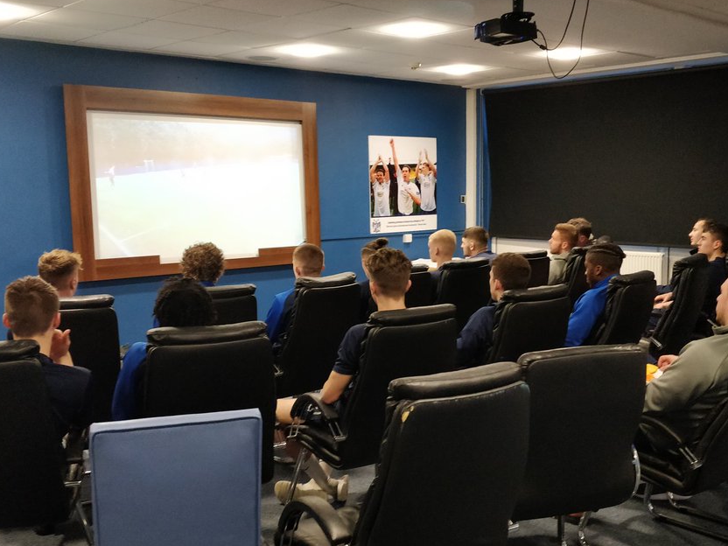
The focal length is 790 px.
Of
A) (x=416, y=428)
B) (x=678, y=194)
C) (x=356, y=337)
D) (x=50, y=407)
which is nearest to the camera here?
(x=416, y=428)

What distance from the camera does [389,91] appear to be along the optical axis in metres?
8.87

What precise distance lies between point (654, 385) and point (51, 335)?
224 cm

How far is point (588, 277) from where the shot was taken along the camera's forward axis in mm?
4268

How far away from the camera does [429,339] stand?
2976mm

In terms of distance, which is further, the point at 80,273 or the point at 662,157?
the point at 662,157

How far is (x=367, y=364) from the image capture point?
2902 mm

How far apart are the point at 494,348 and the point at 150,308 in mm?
4423

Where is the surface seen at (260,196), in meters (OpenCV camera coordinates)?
(-1.01, -0.74, 7.84)

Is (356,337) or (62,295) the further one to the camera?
(62,295)

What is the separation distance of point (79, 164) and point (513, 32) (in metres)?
3.74

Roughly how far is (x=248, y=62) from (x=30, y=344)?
18.5 feet

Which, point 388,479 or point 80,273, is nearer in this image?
point 388,479

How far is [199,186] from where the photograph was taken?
750cm

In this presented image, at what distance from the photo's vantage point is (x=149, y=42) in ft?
21.3

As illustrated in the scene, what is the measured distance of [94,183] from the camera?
6813 millimetres

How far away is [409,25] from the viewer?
587 centimetres

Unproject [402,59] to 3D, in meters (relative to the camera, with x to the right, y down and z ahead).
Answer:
(0.37, -2.00, 7.48)

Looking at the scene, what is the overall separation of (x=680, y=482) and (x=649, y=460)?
179 millimetres

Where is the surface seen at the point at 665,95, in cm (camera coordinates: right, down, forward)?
(306, -180, 798)

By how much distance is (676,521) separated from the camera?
130 inches

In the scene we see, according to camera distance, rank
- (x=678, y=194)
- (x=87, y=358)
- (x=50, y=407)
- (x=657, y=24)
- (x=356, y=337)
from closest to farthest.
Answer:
(x=50, y=407) → (x=356, y=337) → (x=87, y=358) → (x=657, y=24) → (x=678, y=194)

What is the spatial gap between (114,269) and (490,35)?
3794 mm
